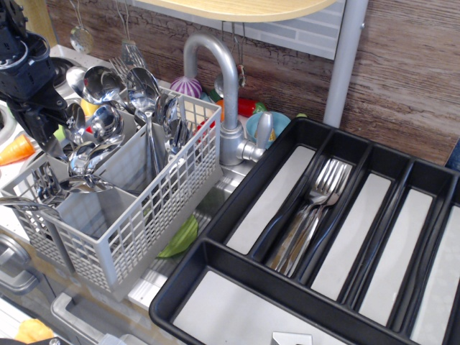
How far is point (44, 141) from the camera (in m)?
0.471
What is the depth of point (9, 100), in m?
0.443
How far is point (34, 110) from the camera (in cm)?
43.5
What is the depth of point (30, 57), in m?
0.409
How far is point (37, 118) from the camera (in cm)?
43.6
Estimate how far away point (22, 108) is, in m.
0.451
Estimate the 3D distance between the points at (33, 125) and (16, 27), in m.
0.107
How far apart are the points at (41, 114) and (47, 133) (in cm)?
3.6
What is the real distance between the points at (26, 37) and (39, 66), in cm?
2.8
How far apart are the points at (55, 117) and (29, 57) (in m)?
0.060
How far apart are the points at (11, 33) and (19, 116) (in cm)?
9.8
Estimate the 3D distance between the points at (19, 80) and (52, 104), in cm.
3.5
